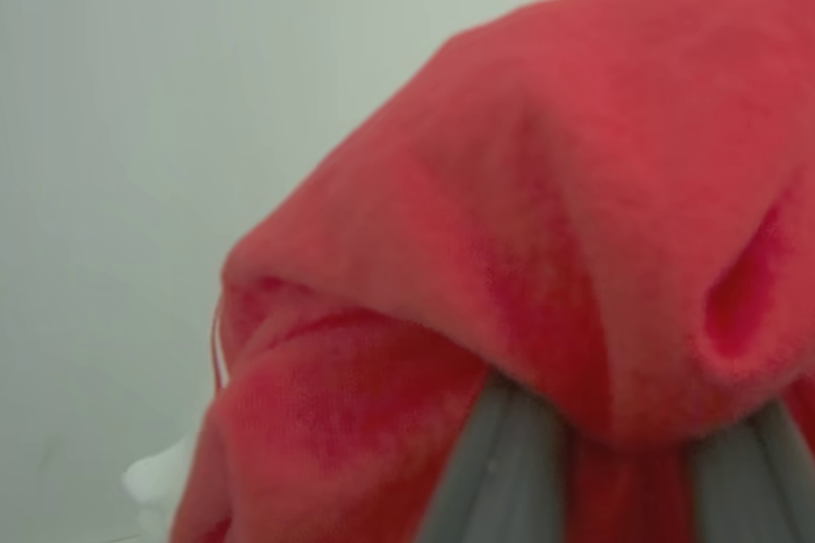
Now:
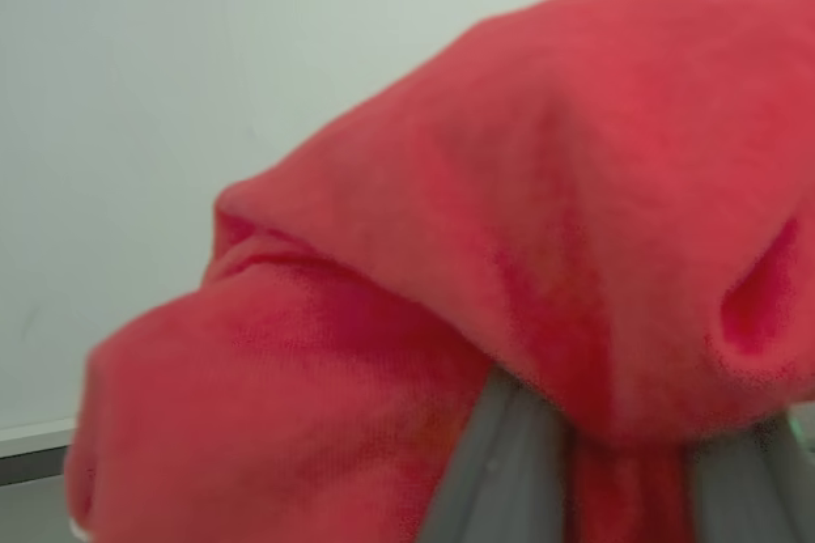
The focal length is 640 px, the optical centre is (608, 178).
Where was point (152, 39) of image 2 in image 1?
[183, 150]
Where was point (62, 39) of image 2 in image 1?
[90, 155]
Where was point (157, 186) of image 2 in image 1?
[187, 299]
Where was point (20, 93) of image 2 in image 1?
[46, 212]
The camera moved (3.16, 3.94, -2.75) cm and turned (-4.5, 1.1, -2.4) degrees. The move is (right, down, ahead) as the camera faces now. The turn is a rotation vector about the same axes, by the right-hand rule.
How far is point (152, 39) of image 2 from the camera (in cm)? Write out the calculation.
In image 1: (183, 150)
Lens distortion: too large to triangulate
Depth by eye ≈ 53.0 cm
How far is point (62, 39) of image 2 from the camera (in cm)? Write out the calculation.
In image 1: (90, 155)
Lens distortion: too large to triangulate
Depth by eye ≈ 50.1 cm
